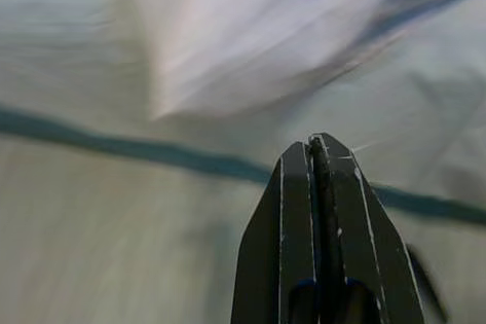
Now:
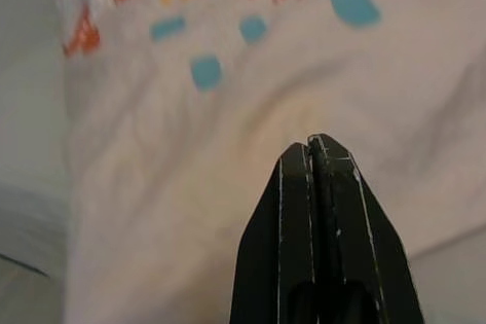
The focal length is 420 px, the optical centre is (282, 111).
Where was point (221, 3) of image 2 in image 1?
out of view
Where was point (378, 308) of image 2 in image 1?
on the gripper
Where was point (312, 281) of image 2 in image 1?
on the gripper
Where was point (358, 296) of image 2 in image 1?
on the gripper
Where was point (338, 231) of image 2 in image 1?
on the gripper
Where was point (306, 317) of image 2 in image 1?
on the gripper
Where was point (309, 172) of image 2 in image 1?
on the gripper
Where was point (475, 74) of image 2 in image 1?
out of view
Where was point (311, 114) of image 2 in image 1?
out of view
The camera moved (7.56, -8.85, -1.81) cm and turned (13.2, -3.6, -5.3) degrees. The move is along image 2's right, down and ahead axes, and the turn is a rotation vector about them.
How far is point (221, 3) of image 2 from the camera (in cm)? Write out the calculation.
Match in image 1: out of view, so can't triangulate
Depth by eye ≈ 25.9 cm
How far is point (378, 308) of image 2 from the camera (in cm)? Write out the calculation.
Match in image 1: it moves with the camera, so can't triangulate
Depth by eye ≈ 6.1 cm
